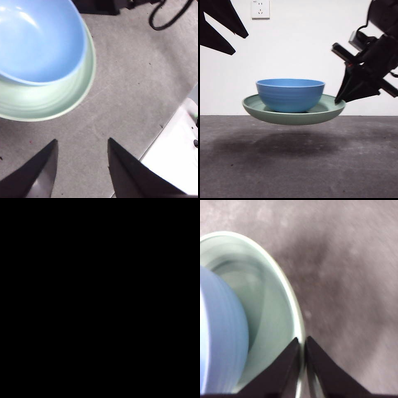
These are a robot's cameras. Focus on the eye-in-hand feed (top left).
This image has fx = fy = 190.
how much further forward from fingertips to the plate at x=23, y=103
Use a full sentence.
The gripper's remaining advance to be level with the plate at x=23, y=103 is 102 mm.
Is the plate at x=23, y=103 further left than the gripper is? Reply YES or NO.
YES
what's the side-to-side gap from the fingers to the bowl at x=18, y=37
Use a full sentence.
The off-center distance of the bowl at x=18, y=37 from the gripper centerline is 88 mm to the left.
How far does the arm still need to advance before the fingertips are even with the bowl at x=18, y=37? Use a full sentence.
The approach-axis offset between the TCP and the bowl at x=18, y=37 is 160 mm.
What's the gripper-frame vertical offset between the gripper's line and the bowl at x=18, y=37? Use a full sentence.
In the wrist view, the vertical jog that puts the tool tip in line with the bowl at x=18, y=37 is 61 mm up.
